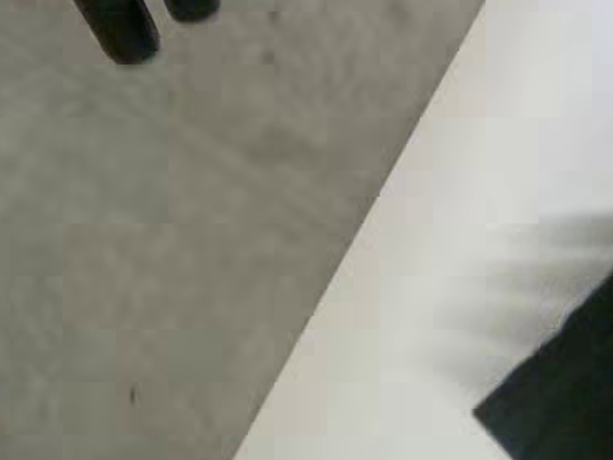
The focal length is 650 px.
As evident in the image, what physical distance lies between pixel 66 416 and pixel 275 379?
6.57 inches

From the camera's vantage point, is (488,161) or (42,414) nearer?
(488,161)

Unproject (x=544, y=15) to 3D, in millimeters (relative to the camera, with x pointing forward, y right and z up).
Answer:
(436, 168, 151)

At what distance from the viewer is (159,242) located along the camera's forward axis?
0.564 metres

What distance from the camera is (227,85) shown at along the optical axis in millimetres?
582

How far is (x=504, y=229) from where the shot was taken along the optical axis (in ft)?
1.048

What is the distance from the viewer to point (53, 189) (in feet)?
1.795

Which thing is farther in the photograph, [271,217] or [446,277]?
[271,217]

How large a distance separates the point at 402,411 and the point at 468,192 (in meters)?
0.143

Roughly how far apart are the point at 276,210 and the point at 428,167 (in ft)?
0.502

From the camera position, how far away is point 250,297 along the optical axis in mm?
580

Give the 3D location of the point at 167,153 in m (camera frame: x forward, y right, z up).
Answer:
(0.568, -0.117, 0.066)

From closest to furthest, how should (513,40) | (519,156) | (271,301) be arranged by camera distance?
1. (519,156)
2. (513,40)
3. (271,301)

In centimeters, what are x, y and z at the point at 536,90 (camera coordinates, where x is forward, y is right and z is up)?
(37.8, 13.9, 8.5)

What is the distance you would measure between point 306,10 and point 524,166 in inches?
13.19

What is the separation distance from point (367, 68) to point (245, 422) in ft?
1.115

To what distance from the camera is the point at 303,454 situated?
414 millimetres

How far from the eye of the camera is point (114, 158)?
55.8 centimetres

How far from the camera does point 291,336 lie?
0.585m

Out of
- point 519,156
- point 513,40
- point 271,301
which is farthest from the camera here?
point 271,301

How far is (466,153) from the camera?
0.432 metres

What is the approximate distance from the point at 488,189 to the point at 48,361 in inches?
14.82
